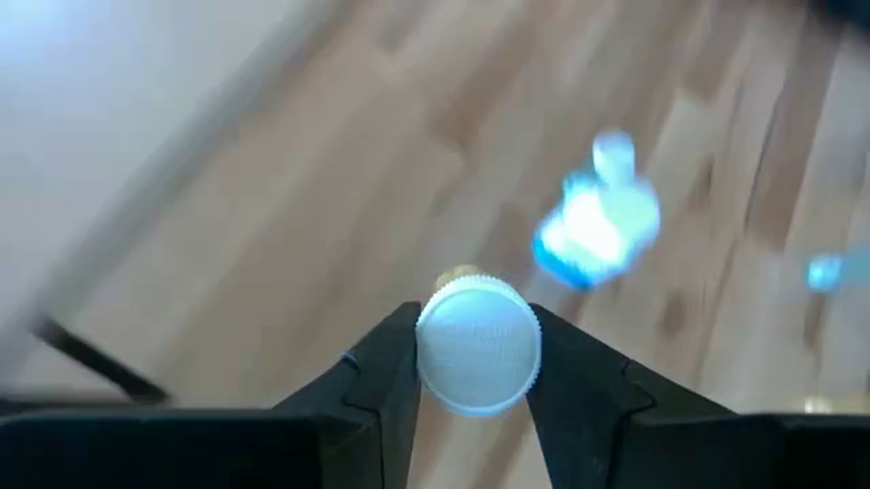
Q: how wide the white cap located at 476,344 is, in cm?
A: Something like 2.6 cm.
Q: distance camera the white cap located at 476,344
[cm]
A: The white cap located at 476,344 sits about 8.8 cm away.
